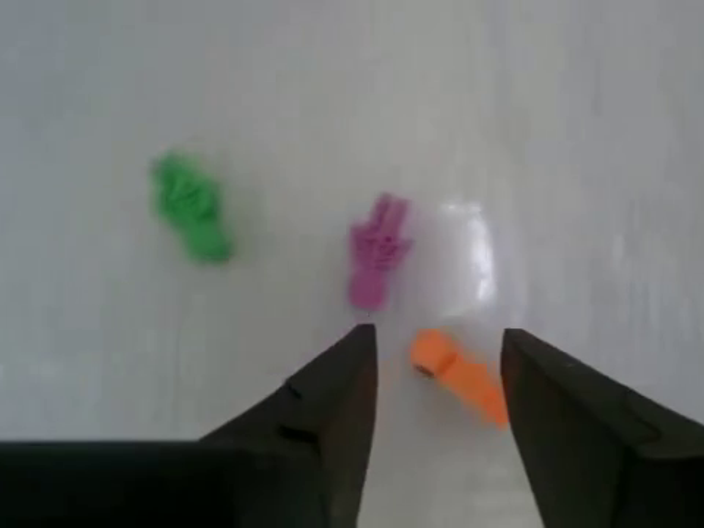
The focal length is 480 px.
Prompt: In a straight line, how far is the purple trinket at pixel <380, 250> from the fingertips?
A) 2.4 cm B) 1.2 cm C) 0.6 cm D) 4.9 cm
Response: D) 4.9 cm

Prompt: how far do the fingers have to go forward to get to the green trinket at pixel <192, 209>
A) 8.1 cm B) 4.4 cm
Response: B) 4.4 cm

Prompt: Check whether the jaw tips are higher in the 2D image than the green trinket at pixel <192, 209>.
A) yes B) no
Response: B) no

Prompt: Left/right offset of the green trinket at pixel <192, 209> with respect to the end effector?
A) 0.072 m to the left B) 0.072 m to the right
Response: A) 0.072 m to the left

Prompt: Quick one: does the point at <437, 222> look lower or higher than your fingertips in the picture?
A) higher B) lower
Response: A) higher

